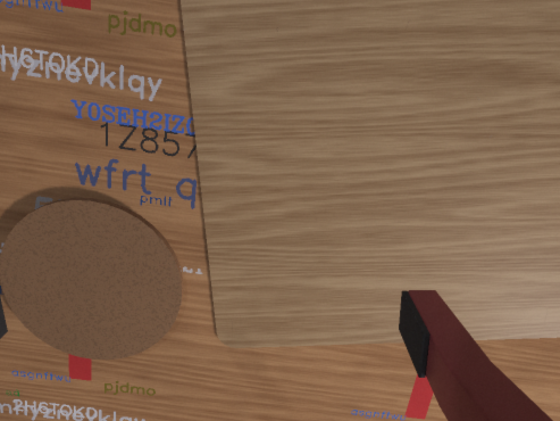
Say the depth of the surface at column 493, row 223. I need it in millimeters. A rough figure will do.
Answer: 228 millimetres
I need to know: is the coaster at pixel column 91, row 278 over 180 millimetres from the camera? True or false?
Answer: true
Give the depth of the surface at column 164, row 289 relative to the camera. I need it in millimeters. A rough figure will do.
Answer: 240 millimetres
